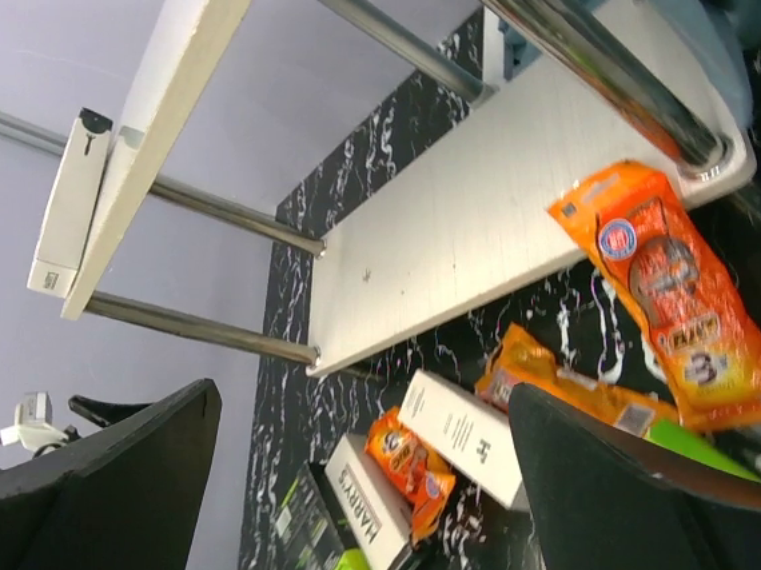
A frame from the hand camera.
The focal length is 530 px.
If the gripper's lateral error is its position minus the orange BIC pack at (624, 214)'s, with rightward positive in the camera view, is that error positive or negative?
Negative.

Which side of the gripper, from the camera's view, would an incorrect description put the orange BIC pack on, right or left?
Left.

